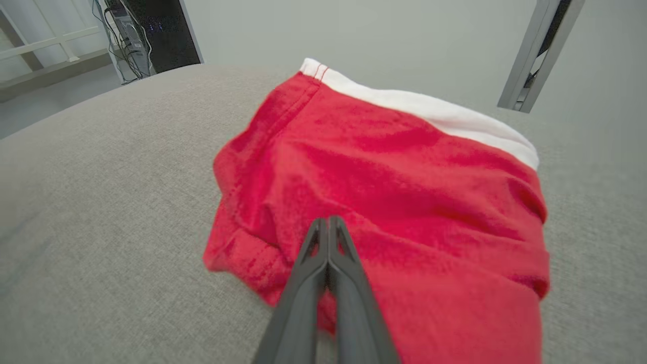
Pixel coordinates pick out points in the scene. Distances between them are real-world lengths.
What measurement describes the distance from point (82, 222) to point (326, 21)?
503 millimetres

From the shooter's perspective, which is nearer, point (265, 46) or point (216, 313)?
point (216, 313)

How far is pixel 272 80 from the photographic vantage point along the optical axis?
0.33 meters

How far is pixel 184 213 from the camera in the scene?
16.7 centimetres

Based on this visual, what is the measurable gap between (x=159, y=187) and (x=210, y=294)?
0.344 ft

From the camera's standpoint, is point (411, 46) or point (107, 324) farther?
point (411, 46)

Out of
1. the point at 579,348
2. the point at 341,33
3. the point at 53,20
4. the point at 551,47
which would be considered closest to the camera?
the point at 579,348

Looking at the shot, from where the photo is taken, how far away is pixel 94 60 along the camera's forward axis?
1.21 meters

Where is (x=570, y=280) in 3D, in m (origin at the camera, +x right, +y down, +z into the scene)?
(0.125, 0.051, 0.119)

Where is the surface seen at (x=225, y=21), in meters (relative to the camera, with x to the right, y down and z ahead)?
(-0.245, -0.401, 0.615)

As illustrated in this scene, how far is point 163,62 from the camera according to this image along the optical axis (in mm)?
1044

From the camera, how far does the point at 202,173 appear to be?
196 millimetres

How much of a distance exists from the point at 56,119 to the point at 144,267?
12.55 inches

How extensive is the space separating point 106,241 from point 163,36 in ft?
3.92

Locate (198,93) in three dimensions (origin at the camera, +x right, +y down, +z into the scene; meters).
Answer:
(-0.159, -0.112, 0.316)

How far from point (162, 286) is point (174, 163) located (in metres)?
0.11

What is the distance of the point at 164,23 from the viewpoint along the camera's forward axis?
1.00 metres

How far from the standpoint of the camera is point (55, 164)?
0.747 feet

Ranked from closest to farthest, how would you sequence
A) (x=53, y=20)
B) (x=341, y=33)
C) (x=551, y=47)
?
1. (x=551, y=47)
2. (x=341, y=33)
3. (x=53, y=20)

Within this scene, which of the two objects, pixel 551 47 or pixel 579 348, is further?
pixel 551 47

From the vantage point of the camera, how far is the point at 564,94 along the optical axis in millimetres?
351

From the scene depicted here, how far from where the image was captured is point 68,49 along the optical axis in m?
1.15

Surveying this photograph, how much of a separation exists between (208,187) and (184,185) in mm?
21
